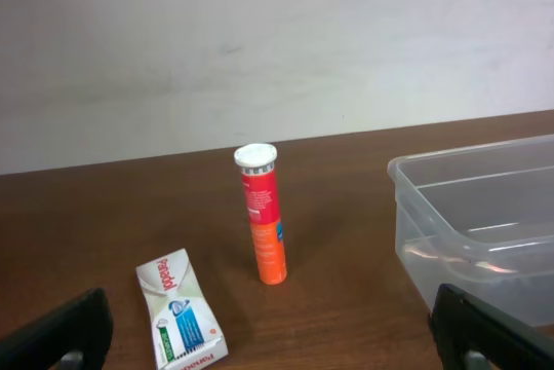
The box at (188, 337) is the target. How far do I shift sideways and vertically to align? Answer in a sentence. The offset is 6.4 cm left and 13.8 cm down.
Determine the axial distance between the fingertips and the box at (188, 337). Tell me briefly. Around 10.2 cm forward.
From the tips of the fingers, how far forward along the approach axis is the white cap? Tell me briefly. Estimated 17.9 cm.
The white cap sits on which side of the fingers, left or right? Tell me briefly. Left, that's it.
